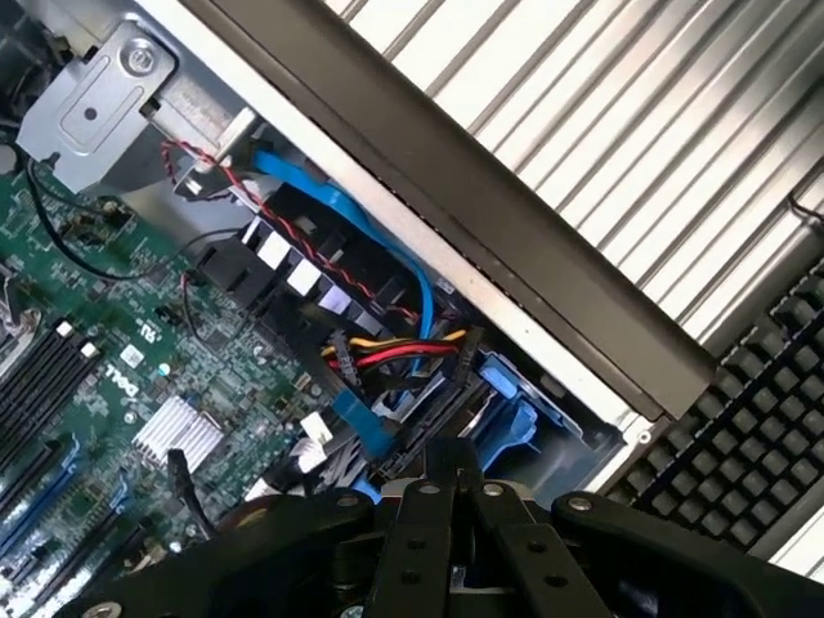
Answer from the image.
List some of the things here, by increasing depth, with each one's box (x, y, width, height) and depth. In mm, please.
1. blue flat cable: [254, 151, 181, 189], 195 mm
2. blue plastic latch: [480, 355, 40, 45], 202 mm
3. blue plastic latch: [478, 400, 60, 71], 229 mm
4. silver metal bracket: [18, 22, 158, 170], 254 mm
5. black cable: [167, 449, 52, 90], 287 mm
6. black cable: [24, 162, 218, 121], 322 mm
7. silver heat sink: [133, 397, 91, 76], 338 mm
8. green motherboard: [0, 176, 326, 442], 349 mm

